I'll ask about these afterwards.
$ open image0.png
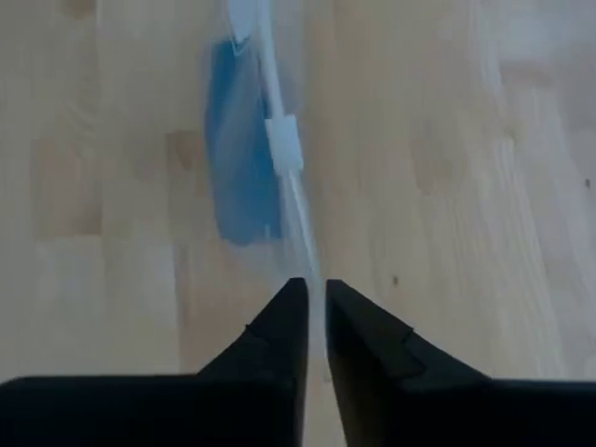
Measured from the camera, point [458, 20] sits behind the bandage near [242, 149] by 54 millimetres.
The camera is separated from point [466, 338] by 276 millimetres.
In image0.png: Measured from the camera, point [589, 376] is 286 millimetres away.
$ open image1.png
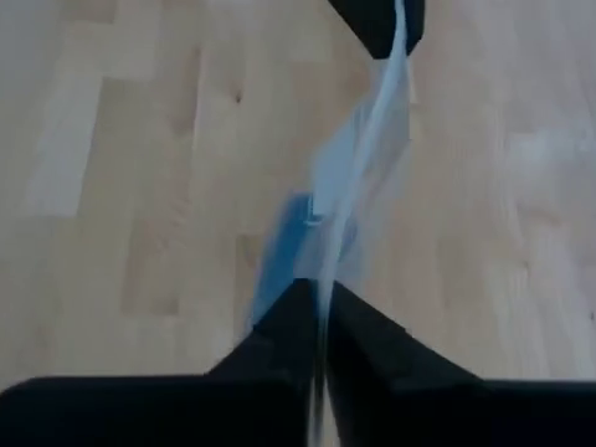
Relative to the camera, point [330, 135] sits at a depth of 379 millimetres.
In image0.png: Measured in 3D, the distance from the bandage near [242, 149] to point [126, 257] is 104 millimetres.
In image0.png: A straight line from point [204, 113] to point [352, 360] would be 233 millimetres long.
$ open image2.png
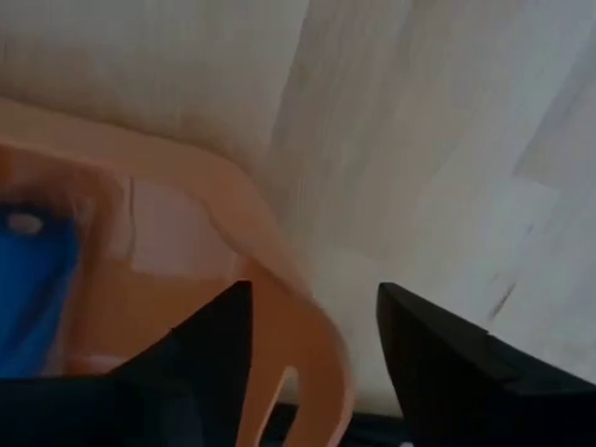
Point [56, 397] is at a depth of 34 millimetres.
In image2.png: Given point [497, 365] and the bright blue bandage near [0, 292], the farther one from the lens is the bright blue bandage near [0, 292].
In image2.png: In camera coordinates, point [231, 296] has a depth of 89 millimetres.
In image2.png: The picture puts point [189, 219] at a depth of 207 millimetres.
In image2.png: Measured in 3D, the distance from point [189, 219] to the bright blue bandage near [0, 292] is 88 millimetres.
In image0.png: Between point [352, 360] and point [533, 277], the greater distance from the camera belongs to point [533, 277].
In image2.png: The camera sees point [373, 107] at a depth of 193 millimetres.
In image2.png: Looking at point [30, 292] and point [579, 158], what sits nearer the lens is point [30, 292].
